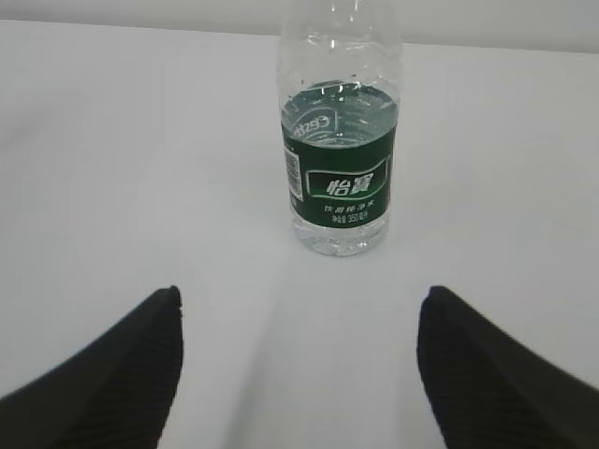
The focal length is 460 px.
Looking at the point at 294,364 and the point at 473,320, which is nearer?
the point at 473,320

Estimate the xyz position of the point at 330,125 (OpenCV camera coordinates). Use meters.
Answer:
(0.013, -0.037, 0.206)

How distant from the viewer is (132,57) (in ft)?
1.557

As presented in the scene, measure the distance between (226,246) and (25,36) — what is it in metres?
0.431

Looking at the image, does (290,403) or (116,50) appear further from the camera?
(116,50)

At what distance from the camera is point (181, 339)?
0.119 metres

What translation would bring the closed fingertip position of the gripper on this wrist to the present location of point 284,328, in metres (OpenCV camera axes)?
(-0.008, 0.035, 0.110)

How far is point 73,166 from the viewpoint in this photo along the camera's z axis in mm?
340

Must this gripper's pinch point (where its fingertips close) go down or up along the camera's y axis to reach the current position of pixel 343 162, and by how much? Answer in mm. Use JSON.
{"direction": "up", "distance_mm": 47}

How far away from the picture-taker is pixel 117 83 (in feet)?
1.426

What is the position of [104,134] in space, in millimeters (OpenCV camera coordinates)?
(-159, -60, 372)

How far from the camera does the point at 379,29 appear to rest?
48.4cm

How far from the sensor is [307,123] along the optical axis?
0.208 meters

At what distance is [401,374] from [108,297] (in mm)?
158

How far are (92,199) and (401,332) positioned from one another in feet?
0.720

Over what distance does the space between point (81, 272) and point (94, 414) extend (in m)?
0.213

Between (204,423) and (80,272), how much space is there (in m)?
0.121

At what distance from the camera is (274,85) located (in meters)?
0.420

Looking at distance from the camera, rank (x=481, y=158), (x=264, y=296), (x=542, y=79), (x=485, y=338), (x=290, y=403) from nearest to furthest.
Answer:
1. (x=485, y=338)
2. (x=290, y=403)
3. (x=264, y=296)
4. (x=481, y=158)
5. (x=542, y=79)

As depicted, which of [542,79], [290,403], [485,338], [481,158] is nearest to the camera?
[485,338]

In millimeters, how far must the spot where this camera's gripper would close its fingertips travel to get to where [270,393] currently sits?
104

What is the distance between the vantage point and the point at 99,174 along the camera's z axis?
13.10 inches

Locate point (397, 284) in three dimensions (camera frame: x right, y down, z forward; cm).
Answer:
(5.2, 4.2, 25.0)

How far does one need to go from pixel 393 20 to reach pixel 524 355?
45.3 cm

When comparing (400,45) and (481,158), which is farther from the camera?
(400,45)

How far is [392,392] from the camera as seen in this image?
0.205 meters

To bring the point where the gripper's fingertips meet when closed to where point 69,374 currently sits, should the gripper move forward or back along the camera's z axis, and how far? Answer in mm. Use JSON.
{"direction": "back", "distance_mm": 43}
